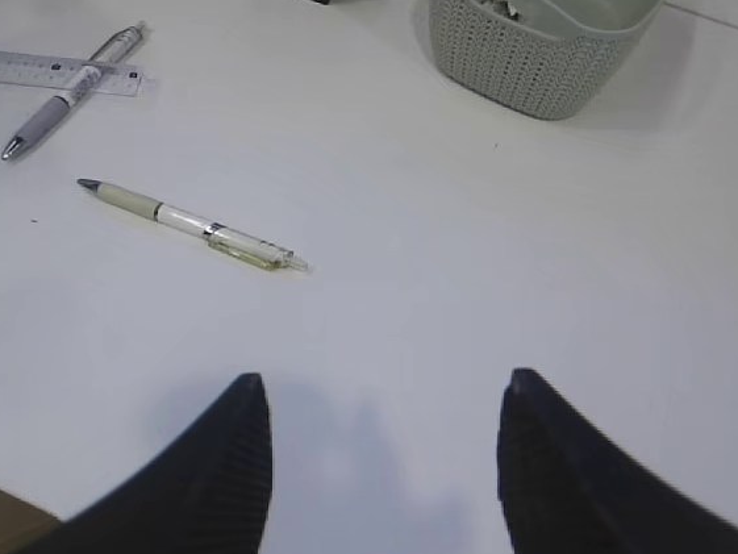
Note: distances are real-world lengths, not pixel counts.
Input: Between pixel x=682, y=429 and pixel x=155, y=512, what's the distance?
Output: They're about 350mm apart.
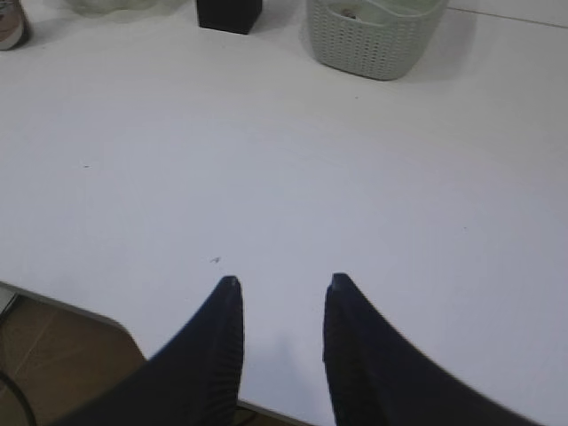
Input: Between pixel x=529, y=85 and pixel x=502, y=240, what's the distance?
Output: They're about 243mm apart.
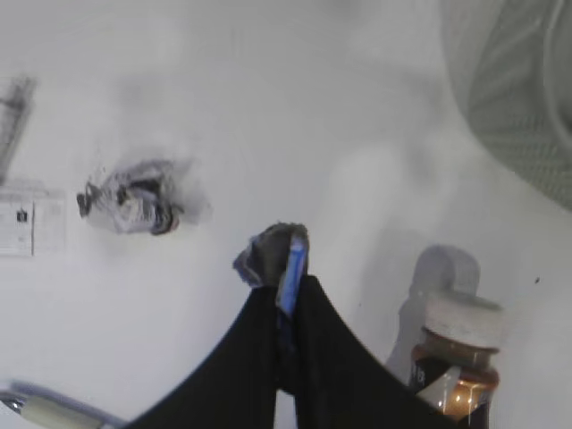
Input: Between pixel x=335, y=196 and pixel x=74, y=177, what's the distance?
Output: They're about 132mm apart.
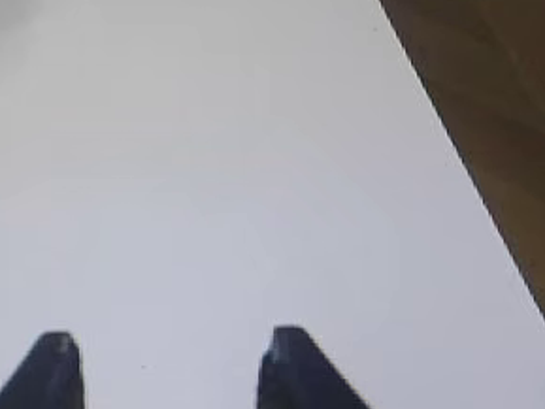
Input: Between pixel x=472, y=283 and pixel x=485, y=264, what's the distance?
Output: They're about 14mm apart.
